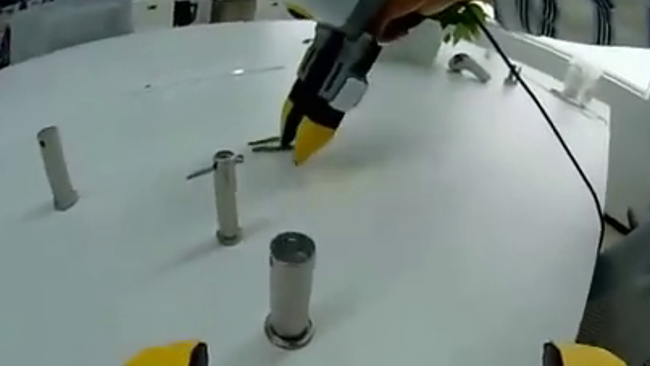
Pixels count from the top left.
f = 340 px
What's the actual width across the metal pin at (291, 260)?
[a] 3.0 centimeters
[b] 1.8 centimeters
b
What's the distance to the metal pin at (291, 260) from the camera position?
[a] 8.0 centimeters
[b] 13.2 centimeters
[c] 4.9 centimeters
b
